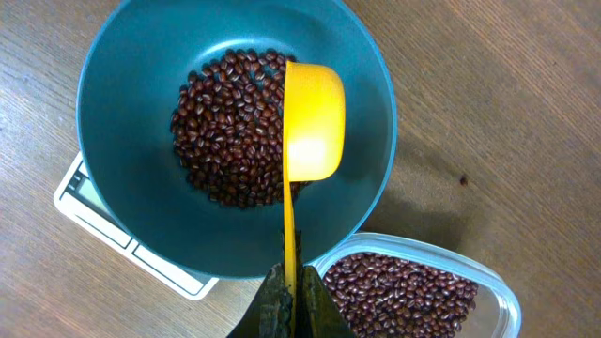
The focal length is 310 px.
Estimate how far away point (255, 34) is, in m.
0.207
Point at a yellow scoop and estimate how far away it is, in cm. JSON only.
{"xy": [314, 90], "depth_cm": 14.0}
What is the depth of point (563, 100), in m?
0.263
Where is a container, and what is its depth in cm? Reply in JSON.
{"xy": [493, 320], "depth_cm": 23.3}
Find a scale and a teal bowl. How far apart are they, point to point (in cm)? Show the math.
Scale: at (78, 202), depth ≈ 25.2 cm
Teal bowl: at (161, 37), depth ≈ 17.8 cm
Gap across the image ≈ 14.8 cm
Depth gap = 25.2 − 17.8 = 7.4 cm
Straight-line distance = √(gap across the image² + depth gap²) = √(14.8² + 7.4²) = 16.5 cm
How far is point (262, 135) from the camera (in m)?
0.219
